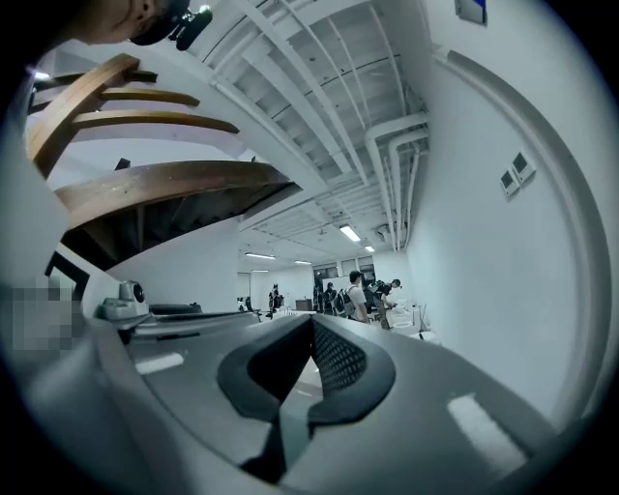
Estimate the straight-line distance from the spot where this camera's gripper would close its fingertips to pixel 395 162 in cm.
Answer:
143.2

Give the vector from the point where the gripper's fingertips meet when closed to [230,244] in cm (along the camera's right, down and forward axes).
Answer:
(-122.2, -2.9, 187.9)

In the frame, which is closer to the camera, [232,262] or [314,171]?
[314,171]

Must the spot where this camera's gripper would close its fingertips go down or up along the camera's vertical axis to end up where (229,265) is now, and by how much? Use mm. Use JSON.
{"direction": "down", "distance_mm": 272}

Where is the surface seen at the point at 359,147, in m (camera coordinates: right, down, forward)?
(0.461, -0.969, 1.301)

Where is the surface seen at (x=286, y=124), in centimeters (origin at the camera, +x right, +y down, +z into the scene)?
(-23.1, -100.6, 103.3)

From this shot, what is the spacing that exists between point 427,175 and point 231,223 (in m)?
2.567

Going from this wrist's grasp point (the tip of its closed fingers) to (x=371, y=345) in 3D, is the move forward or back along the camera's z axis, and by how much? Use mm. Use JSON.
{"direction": "back", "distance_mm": 50}

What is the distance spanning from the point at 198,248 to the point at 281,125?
1659 millimetres

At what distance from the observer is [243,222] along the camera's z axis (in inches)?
87.20

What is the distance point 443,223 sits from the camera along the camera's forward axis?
1090mm

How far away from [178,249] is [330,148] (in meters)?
1.882

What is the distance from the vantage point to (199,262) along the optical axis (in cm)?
151.7

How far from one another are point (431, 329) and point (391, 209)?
218.8 centimetres

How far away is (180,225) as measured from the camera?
1166mm

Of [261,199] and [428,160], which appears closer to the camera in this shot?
[428,160]

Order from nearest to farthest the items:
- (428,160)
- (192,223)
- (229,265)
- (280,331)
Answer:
(280,331)
(428,160)
(192,223)
(229,265)

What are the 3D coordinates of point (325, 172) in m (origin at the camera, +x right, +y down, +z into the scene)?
(0.133, -0.816, 1.606)

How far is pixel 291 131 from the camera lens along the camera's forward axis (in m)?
1.112

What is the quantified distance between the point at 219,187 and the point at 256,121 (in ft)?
1.726

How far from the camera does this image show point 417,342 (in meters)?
0.053

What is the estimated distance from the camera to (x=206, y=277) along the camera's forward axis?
1546 millimetres

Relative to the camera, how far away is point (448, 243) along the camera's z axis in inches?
41.76

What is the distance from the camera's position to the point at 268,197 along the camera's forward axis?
1.908 meters

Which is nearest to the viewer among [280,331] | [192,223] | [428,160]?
[280,331]

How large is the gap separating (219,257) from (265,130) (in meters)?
1.650

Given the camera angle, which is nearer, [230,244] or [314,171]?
[314,171]
